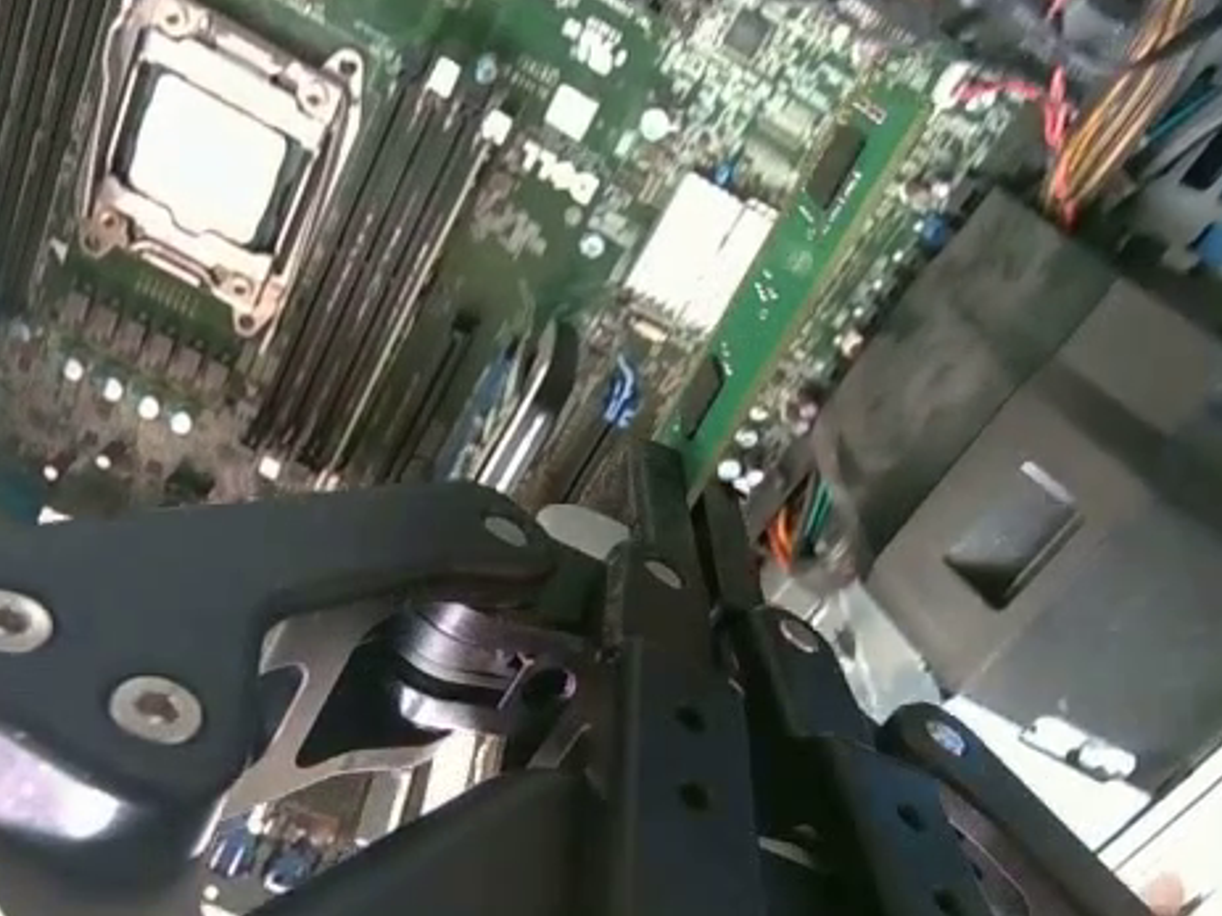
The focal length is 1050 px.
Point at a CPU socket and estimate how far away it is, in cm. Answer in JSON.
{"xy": [223, 138], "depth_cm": 32.9}
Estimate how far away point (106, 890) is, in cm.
7.2
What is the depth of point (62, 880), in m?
0.071
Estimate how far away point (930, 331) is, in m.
0.302
